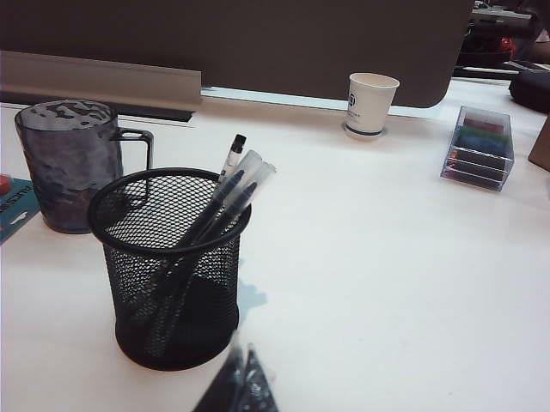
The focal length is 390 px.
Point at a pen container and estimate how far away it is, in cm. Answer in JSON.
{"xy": [174, 293], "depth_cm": 21.5}
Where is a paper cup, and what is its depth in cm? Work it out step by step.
Position in the image: (371, 90)
Endpoints: (369, 138), (375, 74)
Size in pixels = √((375 - 369)² + (138 - 74)²) = 64 px
Physical size ≈ 9.7 cm
Depth = focal length × physical size / size in pixels = 390 × 9.7 / 64 = 59.1 cm
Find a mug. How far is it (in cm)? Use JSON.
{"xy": [71, 136], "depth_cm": 30.3}
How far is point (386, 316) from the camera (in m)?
0.300
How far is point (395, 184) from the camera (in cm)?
48.7
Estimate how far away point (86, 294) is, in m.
0.291
